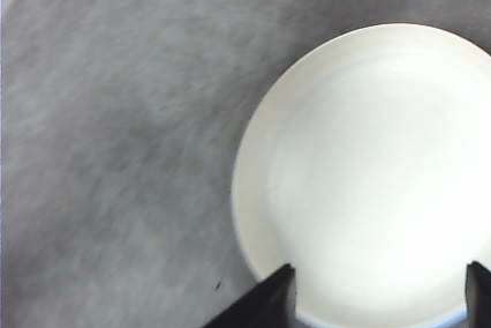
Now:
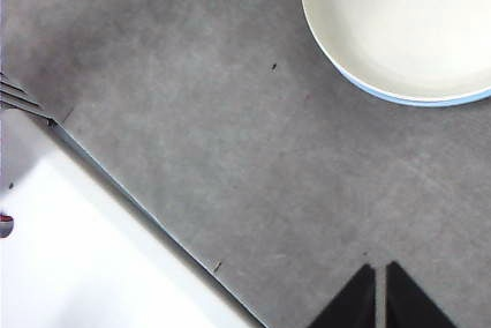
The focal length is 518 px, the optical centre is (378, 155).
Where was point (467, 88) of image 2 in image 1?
[421, 312]
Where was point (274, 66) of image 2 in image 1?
[218, 285]
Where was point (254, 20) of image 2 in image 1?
[195, 233]
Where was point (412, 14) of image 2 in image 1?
[355, 221]
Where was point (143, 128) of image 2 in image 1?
out of view
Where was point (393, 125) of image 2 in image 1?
out of view
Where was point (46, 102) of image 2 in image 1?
out of view
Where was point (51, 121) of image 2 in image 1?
out of view
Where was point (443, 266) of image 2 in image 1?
out of view
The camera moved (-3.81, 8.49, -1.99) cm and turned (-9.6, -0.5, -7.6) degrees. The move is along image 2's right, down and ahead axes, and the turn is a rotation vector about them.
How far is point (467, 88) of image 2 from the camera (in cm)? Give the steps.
Same point in image 1: (421, 312)
Lens distortion: small
With the camera's turn undone = (421, 312) rotated by (9.6, 0.5, 7.6) degrees = (409, 226)
Parallax in y = 226 − 88 = 138 px
Pixels from centre = 226 − 155 = 71 px
Depth = (focal length × move down − pixels from centre × move ahead) / parallax = (518 × 8.49 − 71 × (-1.99)) / 138 = (4397.82 − (-141.29)) / 138 = 4539.11 / 138 = 32.9 cm
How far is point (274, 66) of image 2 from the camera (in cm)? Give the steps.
Same point in image 1: (218, 285)
Lens distortion: small
With the camera's turn undone = (218, 285) rotated by (9.6, 0.5, 7.6) degrees = (217, 175)
Parallax in y = 175 − 66 = 109 px
Pixels from centre = 175 − 155 = 20 px
Depth = (focal length × move down − pixels from centre × move ahead) / parallax = (518 × 8.49 − 20 × (-1.99)) / 109 = (4397.82 − (-39.8)) / 109 = 4437.62 / 109 = 40.7 cm
